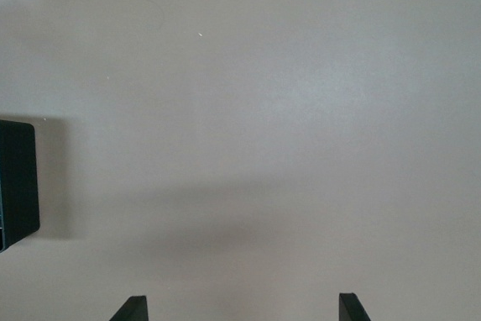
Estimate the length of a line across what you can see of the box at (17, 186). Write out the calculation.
True span ~ 22.1 cm
Edge pixels: (17, 122), (17, 241)
Span in the image = 241 - 122 = 119 px
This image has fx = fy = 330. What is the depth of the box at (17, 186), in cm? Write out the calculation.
Distance from the camera = focal length * true span / span in the image = 330 * 22.1 / 119 = 61.3 cm
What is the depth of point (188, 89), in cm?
62.2
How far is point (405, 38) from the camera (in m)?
0.591
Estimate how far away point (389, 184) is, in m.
0.634
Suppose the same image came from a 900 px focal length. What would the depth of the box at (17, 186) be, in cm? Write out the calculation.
Distance from the camera = focal length * true span / span in the image = 900 * 22.1 / 119 = 167.1 cm
